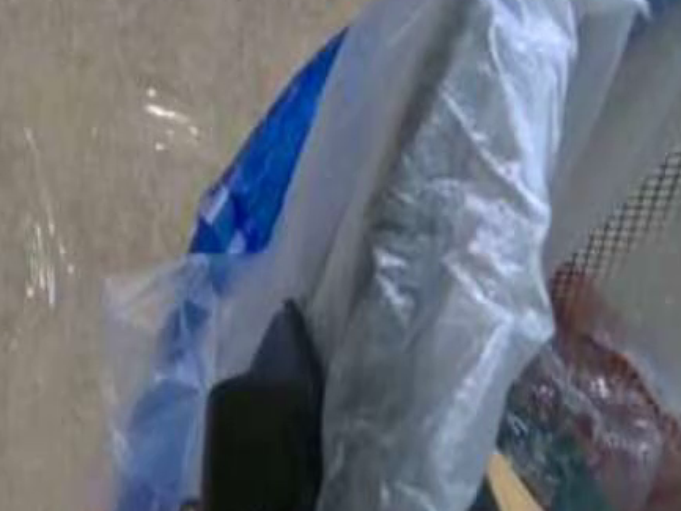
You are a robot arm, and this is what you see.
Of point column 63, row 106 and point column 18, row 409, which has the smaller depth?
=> Point column 18, row 409.
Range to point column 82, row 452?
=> 489 mm.
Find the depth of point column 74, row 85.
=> 595 mm.
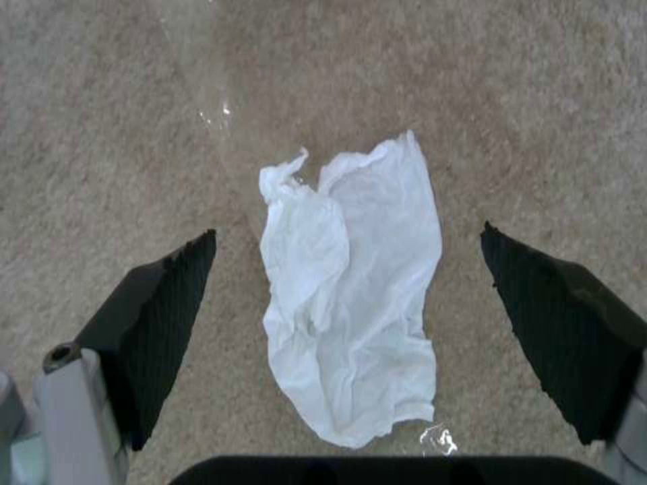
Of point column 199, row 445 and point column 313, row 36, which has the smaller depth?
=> Point column 199, row 445.
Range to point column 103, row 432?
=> 60 mm.
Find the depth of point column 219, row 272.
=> 177 mm.
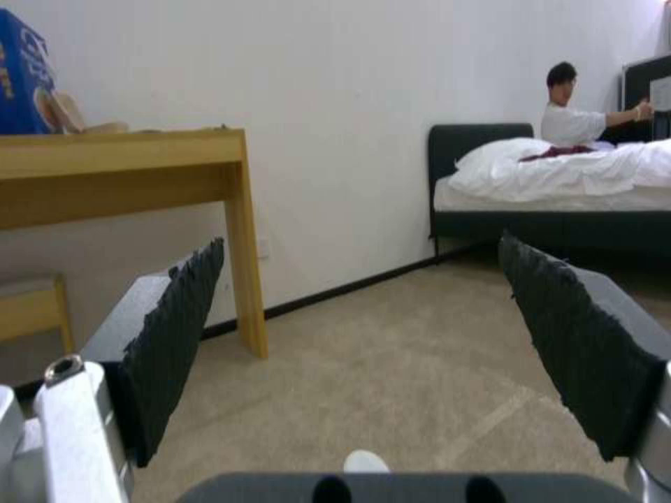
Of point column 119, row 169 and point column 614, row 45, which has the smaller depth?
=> Point column 119, row 169.
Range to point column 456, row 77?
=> 2774 mm.
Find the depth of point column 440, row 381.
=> 1225 mm.
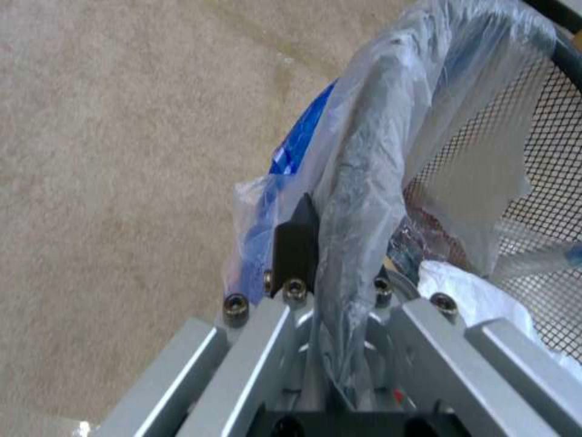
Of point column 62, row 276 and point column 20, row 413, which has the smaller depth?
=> Point column 20, row 413.
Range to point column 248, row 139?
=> 559 mm.
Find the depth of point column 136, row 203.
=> 455 mm.
